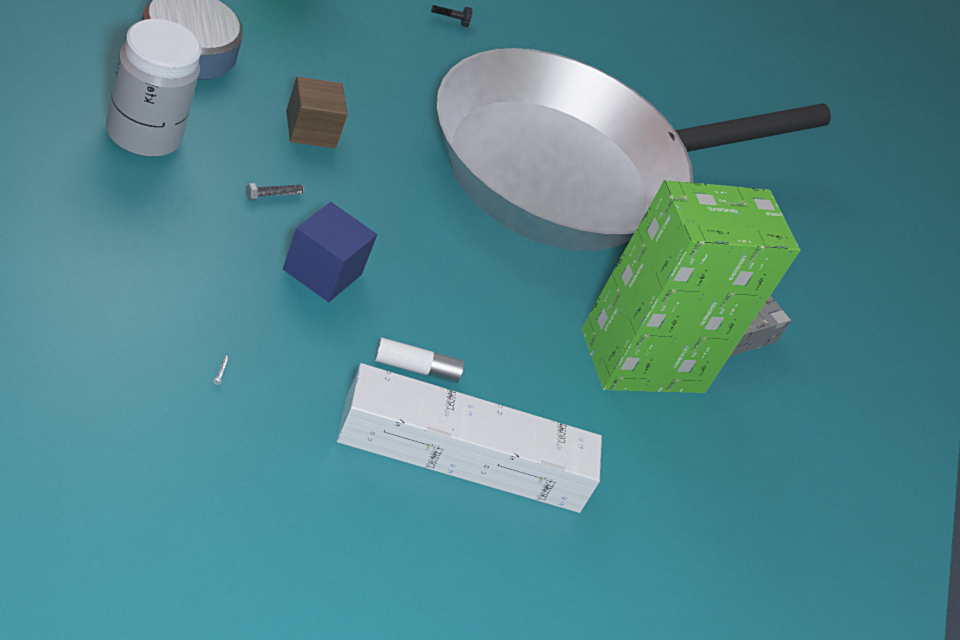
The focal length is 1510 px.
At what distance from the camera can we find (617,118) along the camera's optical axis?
1411 mm

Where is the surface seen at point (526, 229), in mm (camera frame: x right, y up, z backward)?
(39, 76, -1268)

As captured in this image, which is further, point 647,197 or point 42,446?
point 647,197

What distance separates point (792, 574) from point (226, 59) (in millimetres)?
627

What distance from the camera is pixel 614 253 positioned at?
1.31 m

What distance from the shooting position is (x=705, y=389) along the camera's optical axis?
122.0 centimetres

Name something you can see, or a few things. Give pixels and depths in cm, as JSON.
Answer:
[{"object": "bolt", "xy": [455, 14], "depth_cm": 145.6}, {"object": "pan", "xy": [573, 145], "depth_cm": 138.8}]

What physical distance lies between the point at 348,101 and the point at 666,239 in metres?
0.36

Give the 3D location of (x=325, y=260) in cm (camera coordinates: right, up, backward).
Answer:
(-11.6, 4.5, -113.3)

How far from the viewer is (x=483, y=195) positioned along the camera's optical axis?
126.3cm

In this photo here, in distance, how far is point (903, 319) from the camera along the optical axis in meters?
1.38

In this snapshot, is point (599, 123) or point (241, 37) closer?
point (241, 37)

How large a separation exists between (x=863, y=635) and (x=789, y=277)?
37.6cm

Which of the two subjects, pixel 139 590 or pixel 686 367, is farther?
pixel 686 367

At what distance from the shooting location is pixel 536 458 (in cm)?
106.1

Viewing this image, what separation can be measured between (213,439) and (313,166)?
311 millimetres

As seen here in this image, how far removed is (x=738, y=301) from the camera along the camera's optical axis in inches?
44.89

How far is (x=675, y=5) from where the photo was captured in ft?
5.34
